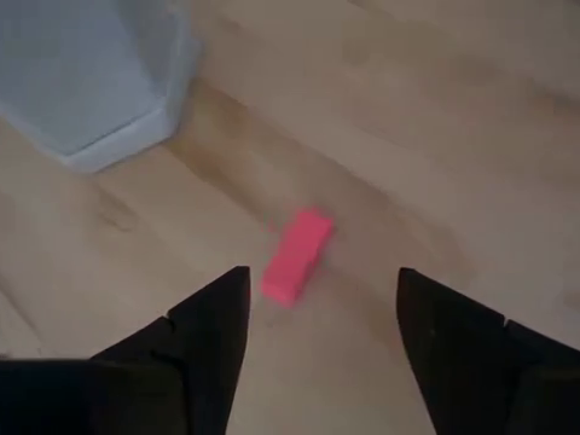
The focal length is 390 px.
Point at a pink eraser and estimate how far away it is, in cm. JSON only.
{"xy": [307, 233], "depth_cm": 20.6}
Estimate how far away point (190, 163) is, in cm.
24.2
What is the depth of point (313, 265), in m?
0.21
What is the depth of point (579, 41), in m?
0.21
